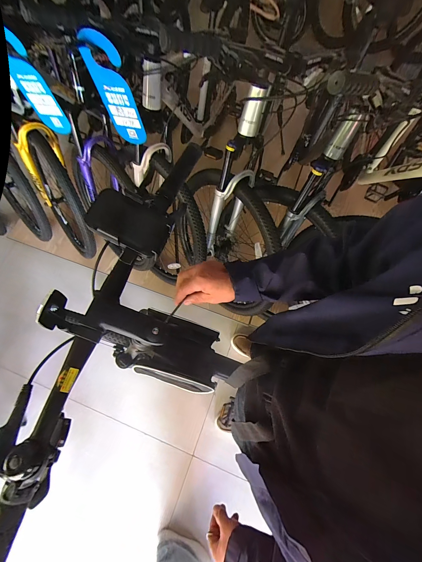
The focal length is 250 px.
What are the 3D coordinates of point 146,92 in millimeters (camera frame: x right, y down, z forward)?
(-199, -580, 770)

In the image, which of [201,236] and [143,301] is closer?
[201,236]

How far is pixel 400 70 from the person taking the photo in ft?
5.297

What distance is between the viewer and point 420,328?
0.629ft

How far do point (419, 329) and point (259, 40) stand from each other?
264.5cm

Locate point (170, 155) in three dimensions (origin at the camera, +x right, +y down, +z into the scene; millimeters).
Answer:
(-148, -464, 926)

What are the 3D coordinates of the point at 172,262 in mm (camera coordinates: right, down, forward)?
(-192, -90, 1239)

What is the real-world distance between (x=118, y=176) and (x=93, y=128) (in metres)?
0.700

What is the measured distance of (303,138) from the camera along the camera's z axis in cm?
119.4

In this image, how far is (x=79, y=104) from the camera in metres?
0.846

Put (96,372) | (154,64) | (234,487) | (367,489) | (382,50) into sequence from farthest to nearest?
(382,50)
(96,372)
(234,487)
(154,64)
(367,489)

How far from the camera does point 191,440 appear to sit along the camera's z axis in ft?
4.078

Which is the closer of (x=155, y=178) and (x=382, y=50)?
(x=155, y=178)

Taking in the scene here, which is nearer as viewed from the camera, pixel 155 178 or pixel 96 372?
pixel 155 178

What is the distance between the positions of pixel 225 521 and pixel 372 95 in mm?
855

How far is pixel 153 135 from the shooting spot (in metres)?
1.416

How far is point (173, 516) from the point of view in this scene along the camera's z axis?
3.789 ft

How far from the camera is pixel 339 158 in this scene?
727 mm

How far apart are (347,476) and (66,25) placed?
32.96 inches

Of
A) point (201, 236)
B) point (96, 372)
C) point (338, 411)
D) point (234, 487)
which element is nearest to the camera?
point (338, 411)

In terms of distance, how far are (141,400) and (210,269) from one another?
110.5 centimetres

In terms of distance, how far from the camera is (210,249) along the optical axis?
1098mm

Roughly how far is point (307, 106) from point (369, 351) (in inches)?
57.64
